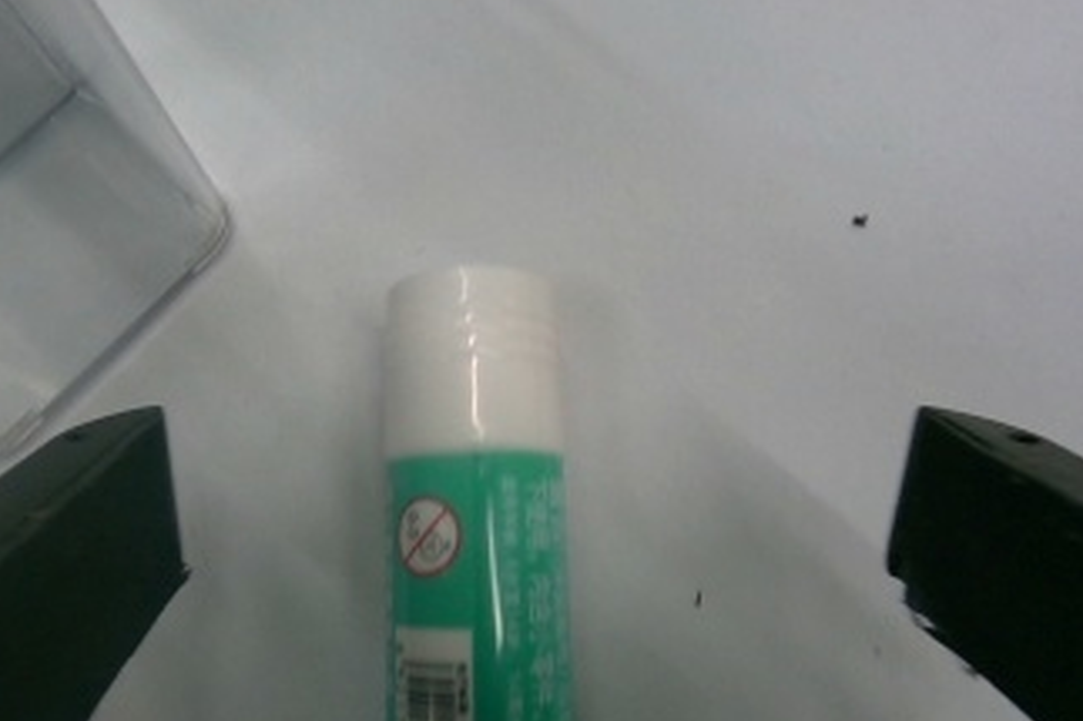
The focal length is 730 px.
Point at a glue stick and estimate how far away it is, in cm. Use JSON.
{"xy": [477, 541], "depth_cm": 9.2}
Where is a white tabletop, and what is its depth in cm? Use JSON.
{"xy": [792, 189], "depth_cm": 13.0}
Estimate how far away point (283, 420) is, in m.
0.120
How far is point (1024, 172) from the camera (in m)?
0.131
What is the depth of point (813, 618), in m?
0.113
